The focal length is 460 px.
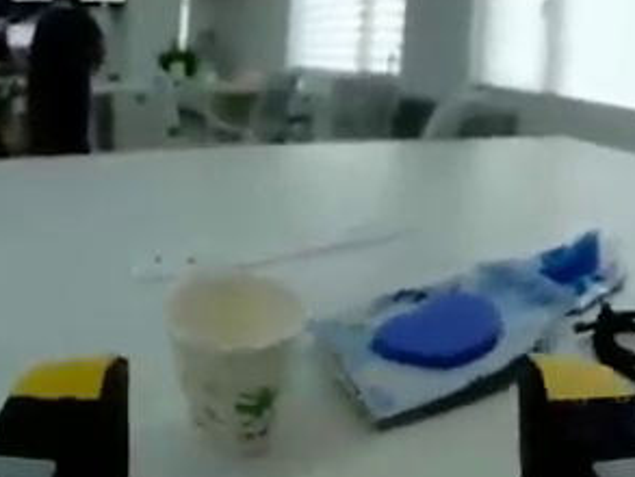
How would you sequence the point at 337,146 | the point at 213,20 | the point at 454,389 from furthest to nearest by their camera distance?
the point at 213,20, the point at 337,146, the point at 454,389

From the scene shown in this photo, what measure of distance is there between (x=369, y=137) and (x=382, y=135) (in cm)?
8.0

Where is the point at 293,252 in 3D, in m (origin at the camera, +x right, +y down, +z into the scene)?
(-0.026, 0.015, 0.498)

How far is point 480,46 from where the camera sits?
262.1 centimetres

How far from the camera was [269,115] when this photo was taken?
9.105 feet

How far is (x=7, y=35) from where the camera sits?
2436 mm

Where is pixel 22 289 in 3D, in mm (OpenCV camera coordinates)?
(-262, 55, 351)

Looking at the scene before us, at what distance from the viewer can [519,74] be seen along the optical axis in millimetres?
2432

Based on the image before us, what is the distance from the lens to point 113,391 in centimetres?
9.3

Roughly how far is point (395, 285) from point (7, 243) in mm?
418

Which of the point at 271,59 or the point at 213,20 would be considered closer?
the point at 271,59

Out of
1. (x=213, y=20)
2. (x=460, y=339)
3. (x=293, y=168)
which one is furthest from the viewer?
(x=213, y=20)

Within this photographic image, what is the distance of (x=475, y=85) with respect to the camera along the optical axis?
8.853 ft

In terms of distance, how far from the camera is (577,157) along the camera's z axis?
1.302 m

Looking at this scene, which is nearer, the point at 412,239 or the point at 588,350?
the point at 588,350

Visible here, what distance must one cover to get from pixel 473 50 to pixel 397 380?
284.2cm

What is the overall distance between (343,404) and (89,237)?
354 mm

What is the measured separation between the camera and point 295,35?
4225 millimetres

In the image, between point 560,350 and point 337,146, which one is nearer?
point 560,350

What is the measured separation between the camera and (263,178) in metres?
0.789

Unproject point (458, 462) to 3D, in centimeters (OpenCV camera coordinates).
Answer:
(7.6, 12.8, 22.7)

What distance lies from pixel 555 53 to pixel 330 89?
54.86 inches

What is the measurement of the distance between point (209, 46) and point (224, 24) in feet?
1.365
